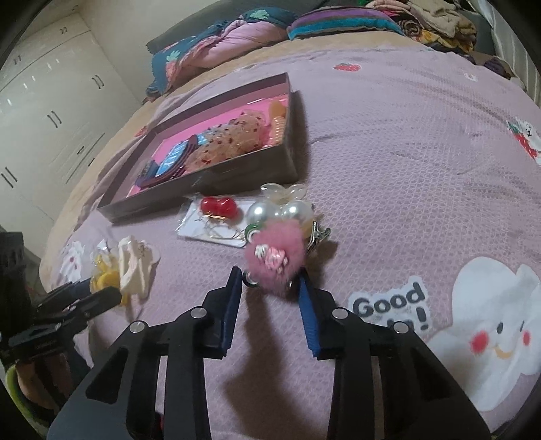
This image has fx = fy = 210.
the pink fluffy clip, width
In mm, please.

about 32 millimetres

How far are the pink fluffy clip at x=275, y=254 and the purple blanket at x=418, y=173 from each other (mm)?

about 129 millimetres

